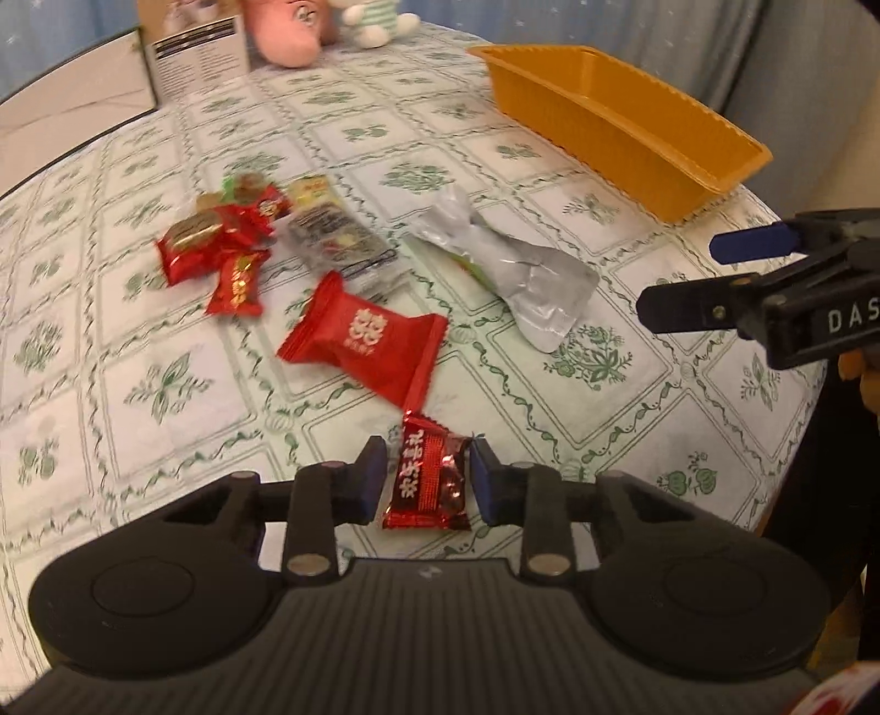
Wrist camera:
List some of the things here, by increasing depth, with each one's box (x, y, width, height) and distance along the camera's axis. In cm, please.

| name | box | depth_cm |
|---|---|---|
| red candy packet | [383, 413, 87, 117] | 14.8 |
| red candy packet | [278, 272, 170, 139] | 18.1 |
| red candy packet | [206, 250, 65, 67] | 20.3 |
| red candy packet | [156, 210, 68, 76] | 20.4 |
| clear plastic snack packet | [410, 185, 189, 168] | 21.7 |
| clear plastic snack packet | [279, 176, 130, 126] | 22.0 |
| red candy packet | [213, 205, 60, 45] | 22.1 |
| red candy packet | [254, 184, 38, 37] | 23.8 |
| orange plastic tray | [468, 45, 304, 178] | 36.4 |
| pink plush toy | [244, 0, 94, 68] | 39.5 |
| white plush toy | [329, 0, 91, 49] | 44.2 |

